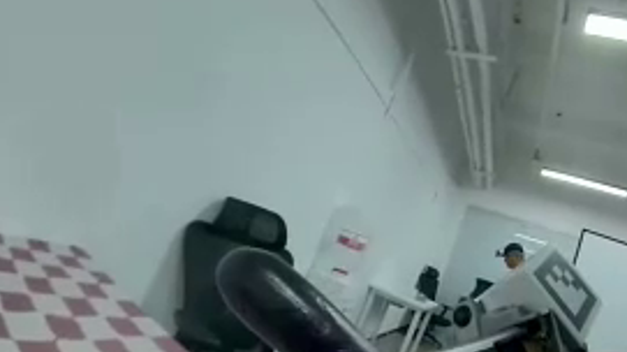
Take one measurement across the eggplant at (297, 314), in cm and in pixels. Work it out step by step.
True size ≈ 4.1 cm
Edge pixels: (270, 345), (319, 290)
Apparent size = √((319 − 270)² + (345 − 290)²) = 74 px
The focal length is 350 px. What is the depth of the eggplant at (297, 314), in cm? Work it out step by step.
Distance from the camera = focal length × true size ÷ apparent size = 350 × 4.1 ÷ 74 = 19.4 cm
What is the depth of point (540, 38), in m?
3.04
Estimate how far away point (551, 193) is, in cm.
452.3
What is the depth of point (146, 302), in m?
1.25
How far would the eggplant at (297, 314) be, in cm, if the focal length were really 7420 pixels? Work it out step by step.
Distance from the camera = focal length × true size ÷ apparent size = 7420 × 4.1 ÷ 74 = 411.1 cm
